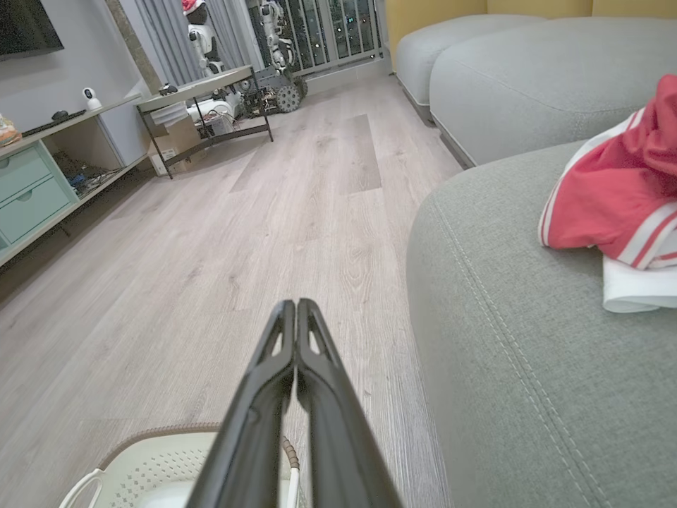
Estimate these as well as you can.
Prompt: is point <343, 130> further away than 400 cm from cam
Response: No.

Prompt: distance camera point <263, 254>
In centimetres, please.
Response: The camera is separated from point <263, 254> by 114.6 cm.

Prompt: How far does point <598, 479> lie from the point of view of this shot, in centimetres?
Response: Looking through the camera, point <598, 479> is about 19.9 cm away.

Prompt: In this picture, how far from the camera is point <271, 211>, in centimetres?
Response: Measured from the camera, point <271, 211> is 142.1 cm away.

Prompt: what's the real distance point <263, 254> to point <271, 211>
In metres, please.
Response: Going straight from point <263, 254> to point <271, 211> covers 0.328 m.

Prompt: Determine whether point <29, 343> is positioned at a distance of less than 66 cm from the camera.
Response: No.

